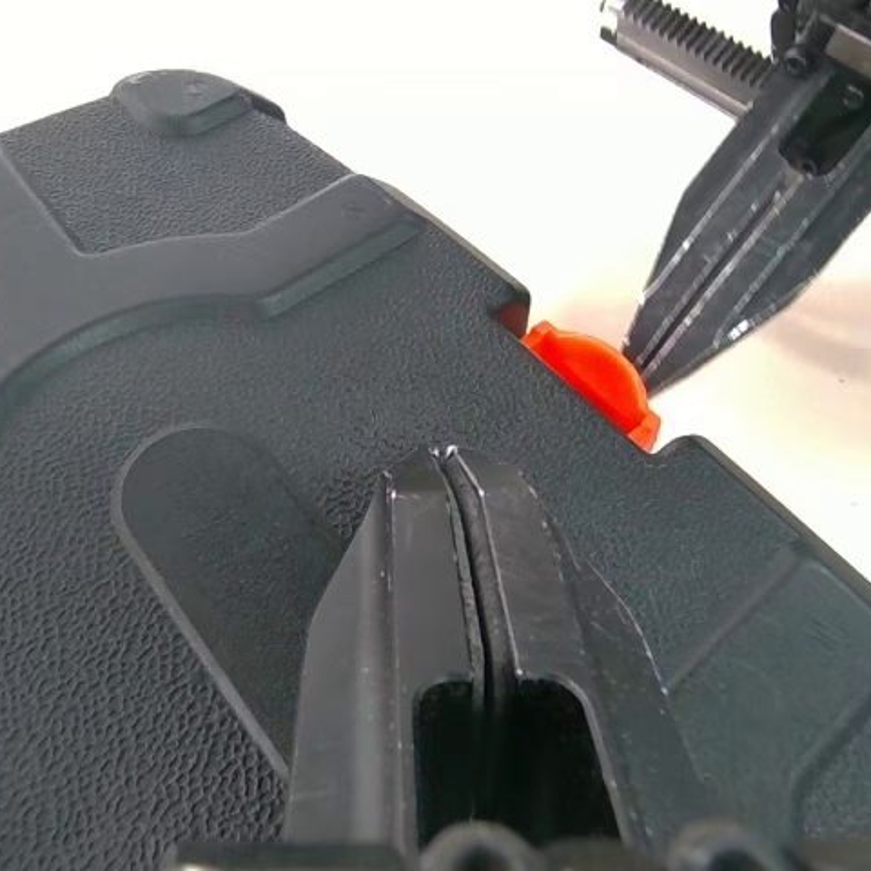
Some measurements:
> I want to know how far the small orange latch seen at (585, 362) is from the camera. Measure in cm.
Estimated at 13 cm.
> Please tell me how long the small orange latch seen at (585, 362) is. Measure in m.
around 0.03 m
